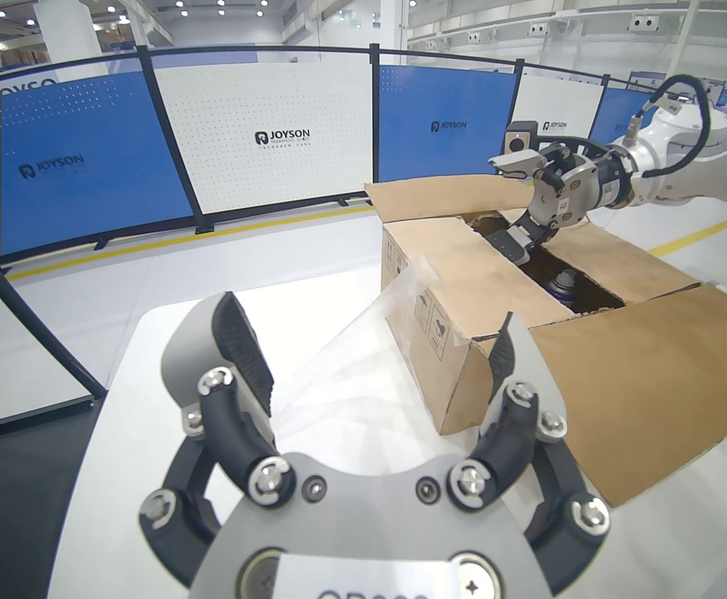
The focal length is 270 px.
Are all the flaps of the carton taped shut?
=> No, the carton's flaps are open.
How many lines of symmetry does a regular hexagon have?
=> A regular hexagon has six lines of symmetry.
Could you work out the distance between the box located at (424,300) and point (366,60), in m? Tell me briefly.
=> The distance from the box located at (424,300) to point (366,60) is 2.38 metres.
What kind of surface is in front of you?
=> A white tabletop
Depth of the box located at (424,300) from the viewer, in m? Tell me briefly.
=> The box located at (424,300) lies at roughly 0.28 metres from the camera.
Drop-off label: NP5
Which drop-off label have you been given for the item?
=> The drop-off label is NP5.
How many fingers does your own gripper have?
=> Your gripper has two fingers.
